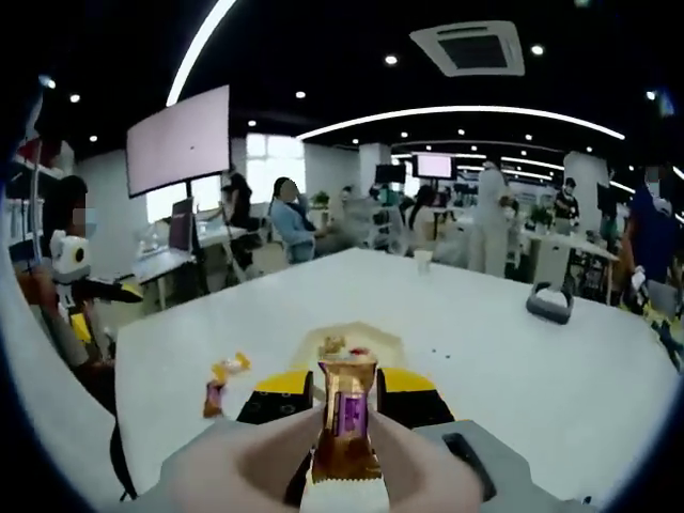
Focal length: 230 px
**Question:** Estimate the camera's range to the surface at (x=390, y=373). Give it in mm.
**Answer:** 96

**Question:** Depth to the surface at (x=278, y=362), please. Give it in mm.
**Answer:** 381

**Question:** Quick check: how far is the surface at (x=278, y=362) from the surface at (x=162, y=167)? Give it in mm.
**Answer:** 870

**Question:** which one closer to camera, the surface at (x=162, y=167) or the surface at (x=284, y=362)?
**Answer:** surface at (x=284, y=362)

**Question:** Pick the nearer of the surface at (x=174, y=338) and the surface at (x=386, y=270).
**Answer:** surface at (x=174, y=338)

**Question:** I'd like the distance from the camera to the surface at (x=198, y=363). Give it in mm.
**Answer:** 366

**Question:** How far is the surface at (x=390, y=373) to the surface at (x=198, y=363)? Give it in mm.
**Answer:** 453

